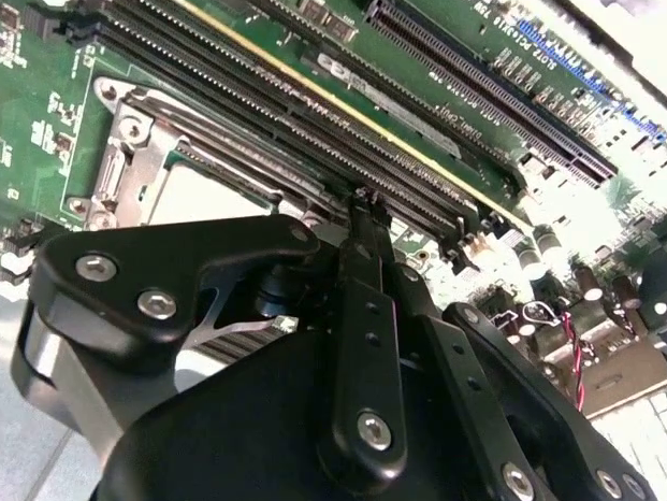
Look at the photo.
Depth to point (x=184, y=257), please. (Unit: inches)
3.3 inches

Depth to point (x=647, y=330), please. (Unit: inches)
6.3 inches

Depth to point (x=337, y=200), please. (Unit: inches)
6.1 inches

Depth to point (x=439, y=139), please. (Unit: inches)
4.8 inches

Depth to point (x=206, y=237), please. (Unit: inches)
3.7 inches

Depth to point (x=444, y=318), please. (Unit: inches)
4.6 inches

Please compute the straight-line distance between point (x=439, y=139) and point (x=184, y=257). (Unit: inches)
3.1 inches

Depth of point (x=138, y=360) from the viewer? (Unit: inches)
2.7 inches

